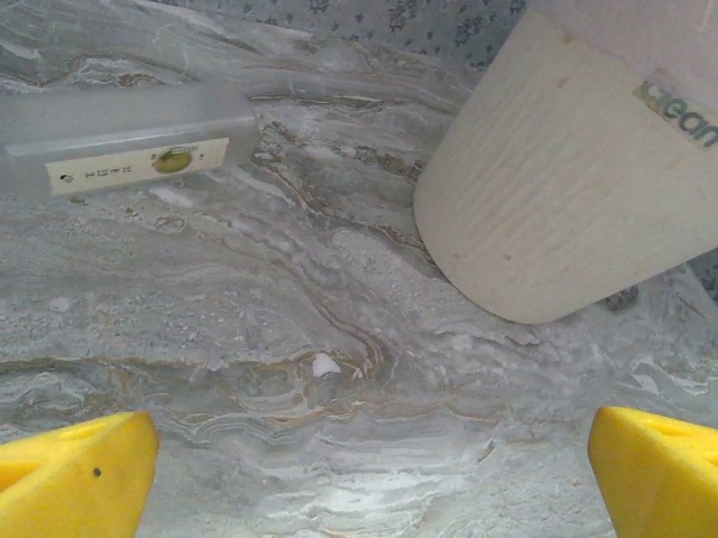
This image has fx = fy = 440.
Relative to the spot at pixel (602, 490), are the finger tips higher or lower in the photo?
higher

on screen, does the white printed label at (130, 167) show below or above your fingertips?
above

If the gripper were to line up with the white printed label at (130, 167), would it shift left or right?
left

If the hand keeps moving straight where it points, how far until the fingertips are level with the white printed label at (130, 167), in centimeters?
approximately 24.1cm

